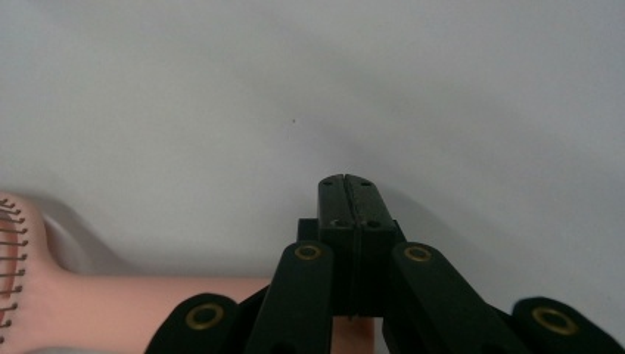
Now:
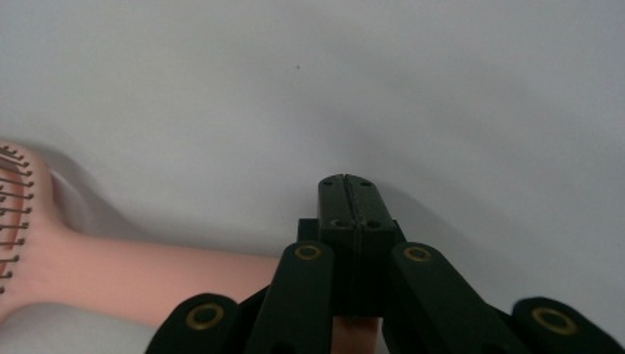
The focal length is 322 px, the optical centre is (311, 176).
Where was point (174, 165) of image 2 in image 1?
[165, 205]
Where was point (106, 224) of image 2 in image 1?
[98, 265]
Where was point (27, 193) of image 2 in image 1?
[21, 240]
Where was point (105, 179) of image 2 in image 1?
[97, 219]
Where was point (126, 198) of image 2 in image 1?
[117, 238]
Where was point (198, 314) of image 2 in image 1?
on the gripper
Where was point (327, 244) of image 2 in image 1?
on the gripper
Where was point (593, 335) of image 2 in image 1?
on the gripper
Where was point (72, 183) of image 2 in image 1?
[64, 225]
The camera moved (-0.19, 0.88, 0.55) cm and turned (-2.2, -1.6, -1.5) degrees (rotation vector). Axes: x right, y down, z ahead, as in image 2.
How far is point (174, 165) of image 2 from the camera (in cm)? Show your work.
In image 1: (165, 205)
Lens distortion: small
Corrected for the turn = (165, 205) rotated by (2.2, 1.6, 1.5) degrees = (176, 189)
Disparity in y = 189 - 165 = 24 px
Pixels from centre = 189 - 176 = 13 px
Depth = (focal length × move down - pixels from centre × move ahead) / disparity = (322 × 0.88 - 13 × 0.55) / 24 = (283.36 - 7.15) / 24 = 276.21 / 24 = 11.5 cm
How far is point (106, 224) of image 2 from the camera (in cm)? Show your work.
In image 1: (98, 265)
Lens distortion: small
Corrected for the turn = (98, 265) rotated by (2.2, 1.6, 1.5) degrees = (111, 245)
Disparity in y = 245 - 224 = 21 px
Pixels from centre = 245 - 176 = 69 px
Depth = (focal length × move down - pixels from centre × move ahead) / disparity = (322 × 0.88 - 69 × 0.55) / 21 = (283.36 - 37.95) / 21 = 245.41 / 21 = 11.7 cm
